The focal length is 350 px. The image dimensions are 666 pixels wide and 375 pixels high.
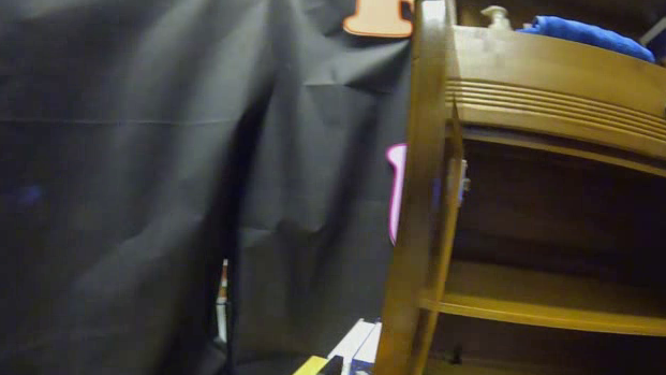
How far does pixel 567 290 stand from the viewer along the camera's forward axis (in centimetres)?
42.6

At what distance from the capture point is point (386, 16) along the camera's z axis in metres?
0.736

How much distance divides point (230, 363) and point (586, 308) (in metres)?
0.740

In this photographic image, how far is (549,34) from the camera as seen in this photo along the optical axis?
1.077ft

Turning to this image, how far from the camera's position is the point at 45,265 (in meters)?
0.348

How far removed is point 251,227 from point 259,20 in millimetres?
507

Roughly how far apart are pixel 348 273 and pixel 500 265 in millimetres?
344

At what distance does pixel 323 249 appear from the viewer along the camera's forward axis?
0.739 meters

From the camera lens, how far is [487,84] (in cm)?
32.1

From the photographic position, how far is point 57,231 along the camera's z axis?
14.39 inches

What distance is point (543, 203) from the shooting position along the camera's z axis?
576mm

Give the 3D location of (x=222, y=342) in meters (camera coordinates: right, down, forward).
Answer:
(-0.255, 0.392, 0.678)

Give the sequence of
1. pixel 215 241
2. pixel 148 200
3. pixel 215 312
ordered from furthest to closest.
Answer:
pixel 215 312 > pixel 215 241 > pixel 148 200

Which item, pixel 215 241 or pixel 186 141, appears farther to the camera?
pixel 215 241

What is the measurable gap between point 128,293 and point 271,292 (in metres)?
0.324

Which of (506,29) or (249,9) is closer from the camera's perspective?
(506,29)

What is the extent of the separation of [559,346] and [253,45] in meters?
1.005

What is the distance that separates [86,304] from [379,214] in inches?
23.88

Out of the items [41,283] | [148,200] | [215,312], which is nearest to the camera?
[41,283]

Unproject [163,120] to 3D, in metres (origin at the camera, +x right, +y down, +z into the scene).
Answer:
(-0.266, -0.130, 0.494)

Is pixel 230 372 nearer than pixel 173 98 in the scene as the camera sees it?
No

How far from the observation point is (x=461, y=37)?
1.133 ft

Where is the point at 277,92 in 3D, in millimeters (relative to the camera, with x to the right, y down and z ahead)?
(-114, -228, 693)
